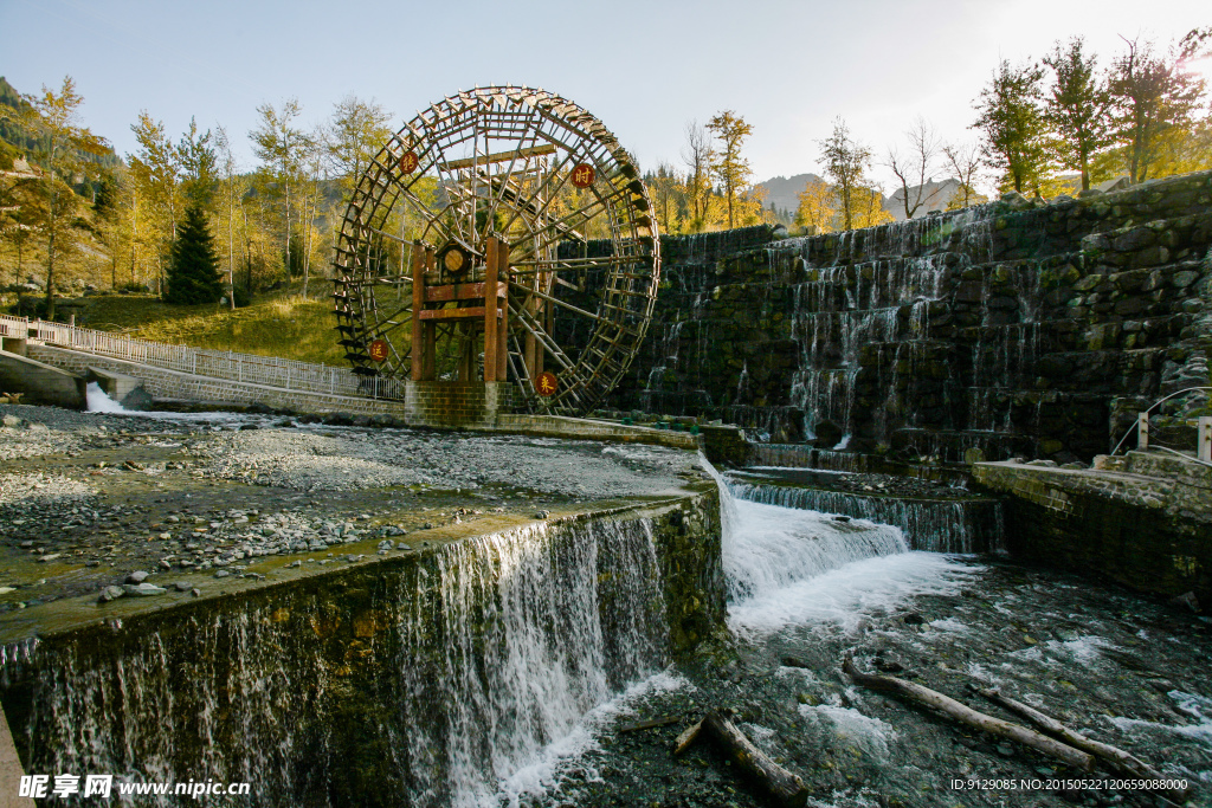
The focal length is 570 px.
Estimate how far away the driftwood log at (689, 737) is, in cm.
445.1
